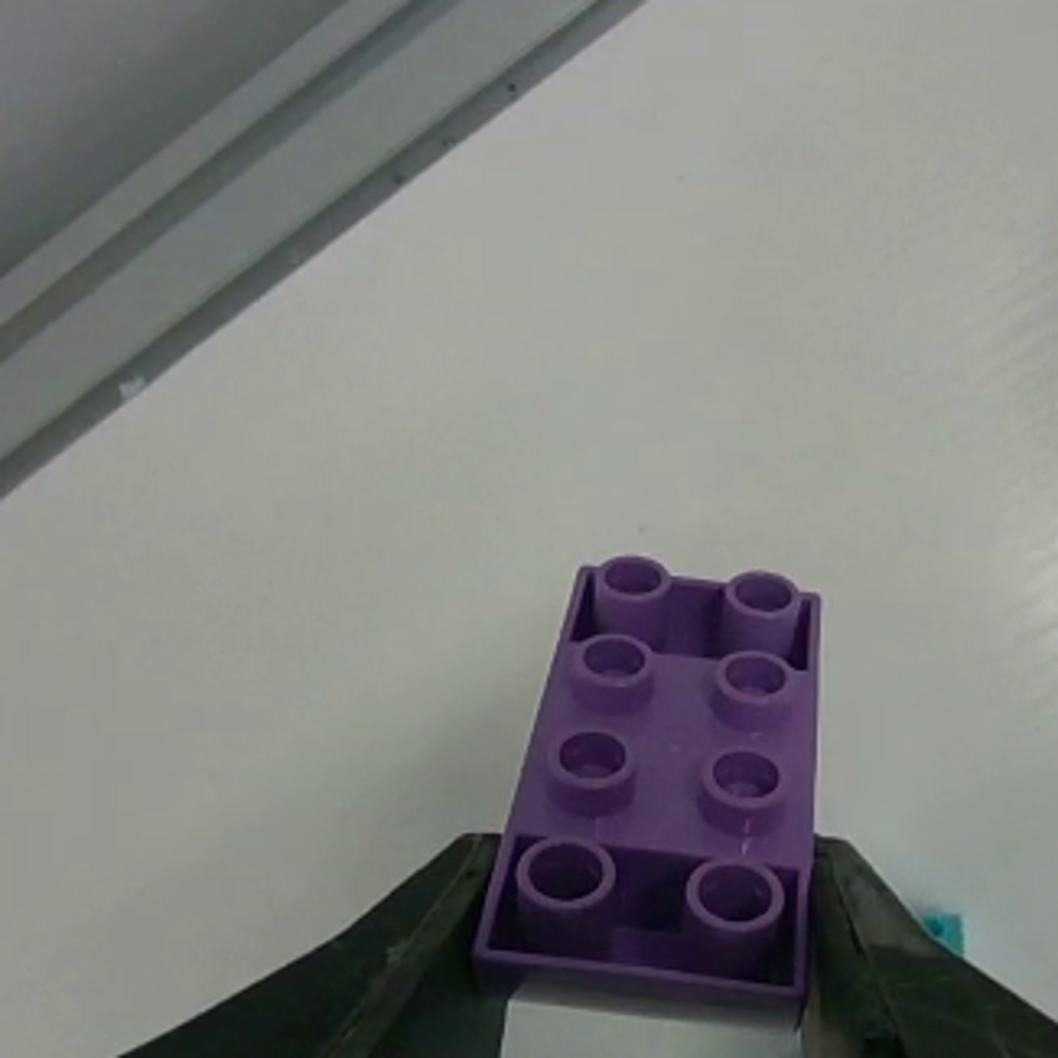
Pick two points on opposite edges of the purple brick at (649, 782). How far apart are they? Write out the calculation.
Actual size ≈ 3.0 cm
Endpoints: (523, 769), (812, 799)
Size in the image = √((812 − 523)² + (799 − 769)²) = 291 px
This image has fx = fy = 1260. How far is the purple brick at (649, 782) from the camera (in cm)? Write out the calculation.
Depth = focal length × actual size ÷ size in the image = 1260 × 3.0 ÷ 291 = 13.0 cm
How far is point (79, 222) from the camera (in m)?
0.34
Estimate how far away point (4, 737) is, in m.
0.33
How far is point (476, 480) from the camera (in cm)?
30.5
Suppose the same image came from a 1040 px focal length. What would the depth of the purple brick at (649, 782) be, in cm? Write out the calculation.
Depth = focal length × actual size ÷ size in the image = 1040 × 3.0 ÷ 291 = 10.7 cm
